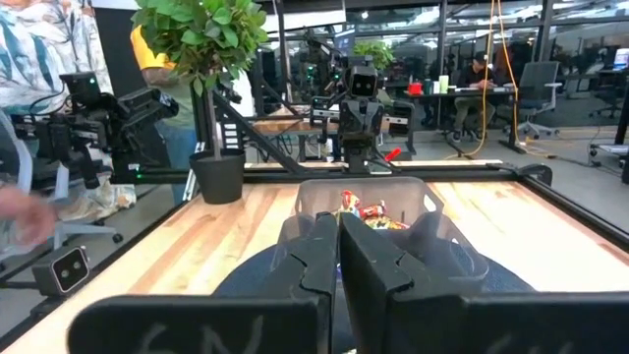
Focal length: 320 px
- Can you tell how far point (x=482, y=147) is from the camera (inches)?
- 158.8 in
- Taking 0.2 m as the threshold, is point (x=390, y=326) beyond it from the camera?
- No
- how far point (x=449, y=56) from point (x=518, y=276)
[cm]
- 456.4 cm
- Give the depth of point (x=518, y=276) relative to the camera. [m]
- 0.387 m
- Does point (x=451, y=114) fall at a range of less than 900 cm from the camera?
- Yes
